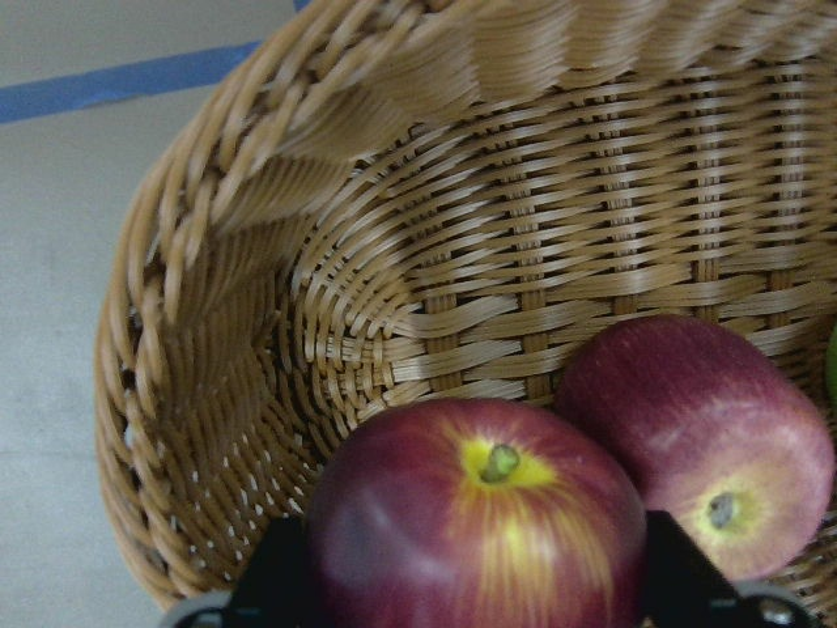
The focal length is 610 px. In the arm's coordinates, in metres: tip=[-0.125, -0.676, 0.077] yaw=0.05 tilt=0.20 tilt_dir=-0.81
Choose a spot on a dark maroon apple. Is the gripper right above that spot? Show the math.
Dark maroon apple: pixel (478, 537)
Where the gripper would land: (428, 421)
Error right in the picture ≈ -0.006 m (as if seen from straight overhead; perspective puts the point's pixel right of the landing spot)
Error up in the picture ≈ 0.026 m (as if seen from straight overhead; perspective puts the point's pixel below the landing spot)
Picture right, in the arm's axes = (cos(yaw), sin(yaw)) = (cos(0.05), sin(0.05)) = (0.999, 0.050)
Picture up, in the arm's axes = (-sin(yaw), cos(yaw)) = (-0.050, 0.999)
Move = error right × picture right + error up × picture up = -0.006 × (0.999, 0.050) + 0.026 × (-0.050, 0.999) = (-0.007, 0.026) m
Goal = tip + move = (-0.125, -0.676) + (-0.007, 0.026) = (-0.132, -0.650) m
Length of the move = √((-0.007)² + 0.026²) = 0.027 m
Lined up (within 0.02 m)? 0.027 ≥ 0.02, so no
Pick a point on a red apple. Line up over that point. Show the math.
Red apple: pixel (706, 438)
Where the gripper would land: (428, 421)
Error right in the picture ≈ 0.067 m
Error up in the picture ≈ 0.020 m (as if seen from straight overhead; perspective puts the point's pixel below the landing spot)
Picture right, in the arm's axes = (cos(yaw), sin(yaw)) = (cos(0.05), sin(0.05)) = (0.999, 0.050)
Picture up, in the arm's axes = (-sin(yaw), cos(yaw)) = (-0.050, 0.999)
Move = error right × picture right + error up × picture up = 0.067 × (0.999, 0.050) + 0.020 × (-0.050, 0.999) = (0.066, 0.023) m
Goal = tip + move = (-0.125, -0.676) + (0.066, 0.023) = (-0.059, -0.653) m
Length of the move = √(0.066² + 0.023²) = 0.070 m
Lined up to begin with (within 0.02 m)? 0.070 ≥ 0.02, so no
